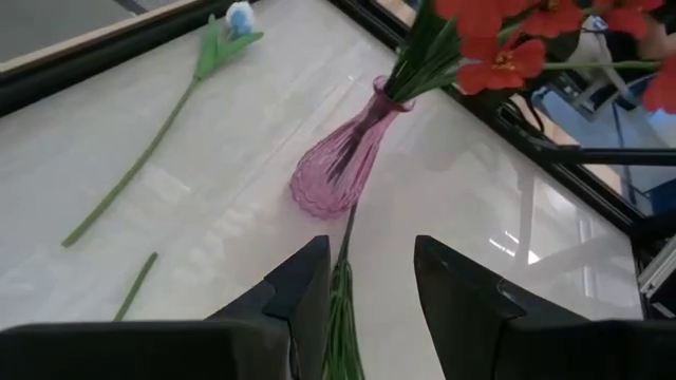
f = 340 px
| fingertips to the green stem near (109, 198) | 241mm |
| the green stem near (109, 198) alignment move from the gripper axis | left by 188mm, down by 37mm |
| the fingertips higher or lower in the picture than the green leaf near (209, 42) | lower |
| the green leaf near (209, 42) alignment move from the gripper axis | left by 154mm, up by 84mm |
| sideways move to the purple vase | left by 26mm |
